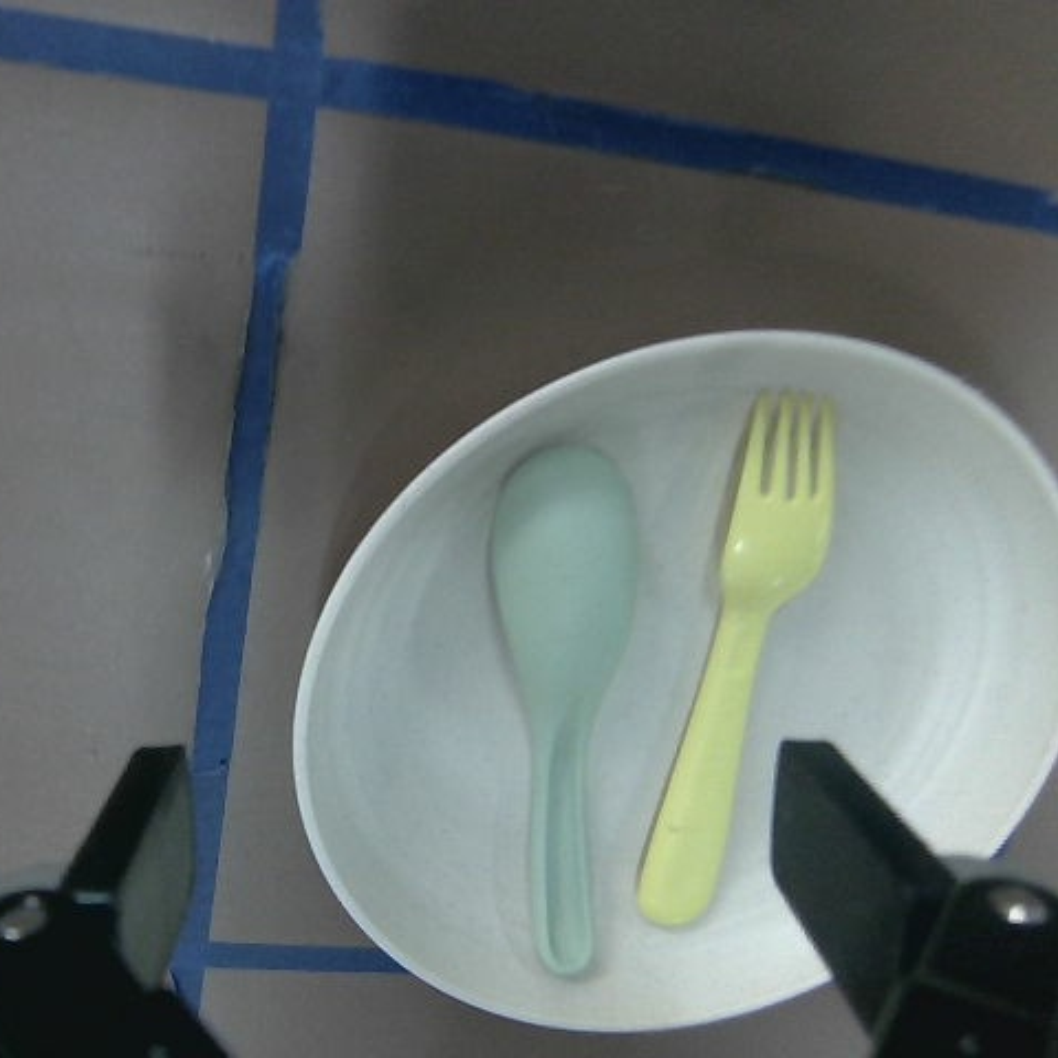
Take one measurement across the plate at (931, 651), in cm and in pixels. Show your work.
Real span ≈ 19.3 cm
Edge pixels: (359, 922), (1016, 427)
Span in pixels = √((1016 − 359)² + (922 − 427)²) = 823 px
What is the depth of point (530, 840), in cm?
28.2
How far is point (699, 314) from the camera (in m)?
0.24
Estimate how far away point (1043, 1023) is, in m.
0.08
